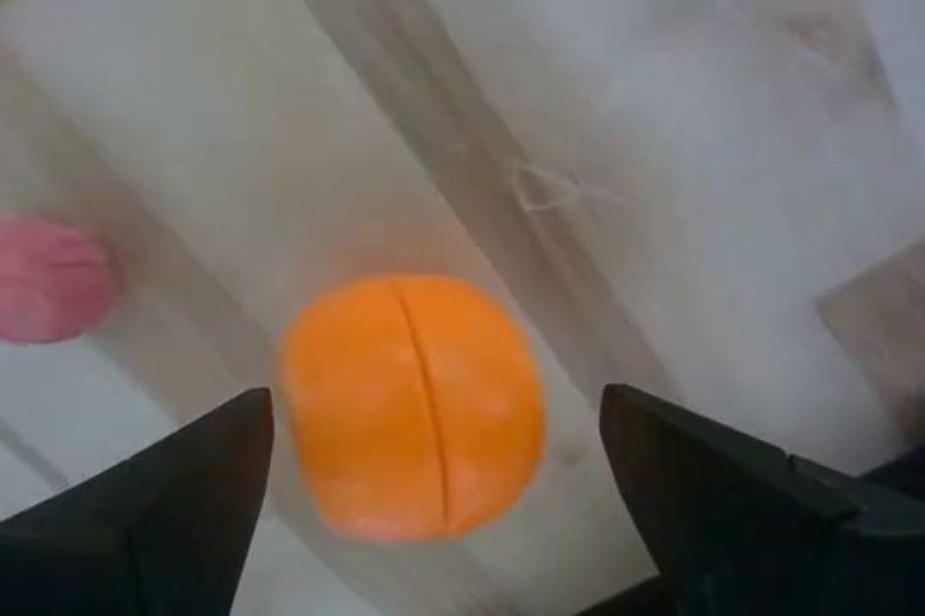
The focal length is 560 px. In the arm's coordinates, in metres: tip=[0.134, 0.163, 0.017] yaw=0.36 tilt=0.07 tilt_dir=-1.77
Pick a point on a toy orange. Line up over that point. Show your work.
Toy orange: at (408, 368)
Going straight down, the gripper lands at: (440, 406)
Error right in the image ≈ -0.006 m
Error up in the image ≈ 0.014 m
Image right, in the arm's axes = (cos(yaw), sin(yaw)) = (cos(0.36), sin(0.36)) = (0.936, 0.352)
Image up, in the arm's axes = (-sin(yaw), cos(yaw)) = (-0.352, 0.936)
Move = error right × image right + error up × image up = -0.006 × (0.936, 0.352) + 0.014 × (-0.352, 0.936) = (-0.011, 0.011) m
New position = tip + move = (0.134, 0.163) + (-0.011, 0.011) = (0.123, 0.174) m
Length of the move = √((-0.011)² + 0.011²) = 0.016 m
Already lined up (within 0.02 m)? 0.016 < 0.02, so yes
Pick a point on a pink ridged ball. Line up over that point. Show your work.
Pink ridged ball: at (31, 271)
Going straight down, the gripper lands at: (440, 406)
Error right in the image ≈ -0.081 m
Error up in the image ≈ 0.023 m
Image right, in the arm's axes = (cos(yaw), sin(yaw)) = (cos(0.36), sin(0.36)) = (0.936, 0.352)
Image up, in the arm's axes = (-sin(yaw), cos(yaw)) = (-0.352, 0.936)
Move = error right × image right + error up × image up = -0.081 × (0.936, 0.352) + 0.023 × (-0.352, 0.936) = (-0.084, -0.007) m
New position = tip + move = (0.134, 0.163) + (-0.084, -0.007) = (0.050, 0.156) m
Length of the move = √((-0.084)² + (-0.007)²) = 0.084 m
Already lined up (within 0.02 m)? 0.084 ≥ 0.02, so no
